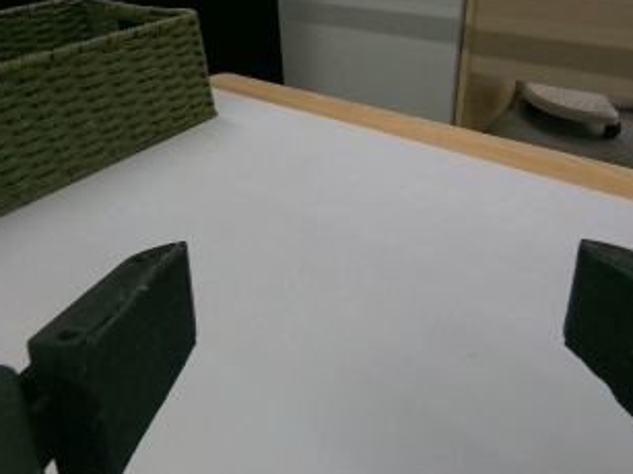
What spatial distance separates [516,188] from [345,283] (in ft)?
0.61

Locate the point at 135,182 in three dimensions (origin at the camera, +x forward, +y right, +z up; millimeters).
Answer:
(451, -178, 54)

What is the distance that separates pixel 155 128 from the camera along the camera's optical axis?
505 mm

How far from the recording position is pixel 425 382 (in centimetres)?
24.7

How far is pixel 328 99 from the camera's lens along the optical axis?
2.059 feet

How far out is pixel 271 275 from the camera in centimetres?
32.9

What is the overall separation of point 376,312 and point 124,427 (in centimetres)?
23.0

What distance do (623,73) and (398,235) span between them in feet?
3.94

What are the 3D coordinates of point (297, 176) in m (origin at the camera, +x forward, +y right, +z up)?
(0.435, -0.017, 0.059)

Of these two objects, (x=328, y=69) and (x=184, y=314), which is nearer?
(x=184, y=314)

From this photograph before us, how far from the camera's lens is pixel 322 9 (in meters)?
1.58

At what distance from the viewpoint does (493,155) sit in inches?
18.34

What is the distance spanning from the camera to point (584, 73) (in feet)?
4.00

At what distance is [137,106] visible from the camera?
480mm

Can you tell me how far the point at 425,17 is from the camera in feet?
4.55

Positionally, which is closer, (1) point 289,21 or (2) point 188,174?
(2) point 188,174

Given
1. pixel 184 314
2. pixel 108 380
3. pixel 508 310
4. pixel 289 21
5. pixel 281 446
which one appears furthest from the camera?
pixel 289 21

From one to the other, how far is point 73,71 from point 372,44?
4.286 feet

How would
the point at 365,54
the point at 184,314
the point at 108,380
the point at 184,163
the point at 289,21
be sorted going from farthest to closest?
the point at 289,21 → the point at 365,54 → the point at 184,163 → the point at 184,314 → the point at 108,380

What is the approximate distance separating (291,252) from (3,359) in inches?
7.73

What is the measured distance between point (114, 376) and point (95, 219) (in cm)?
37.5

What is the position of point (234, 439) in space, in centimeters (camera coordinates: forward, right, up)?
(23.2, -4.2, -10.4)
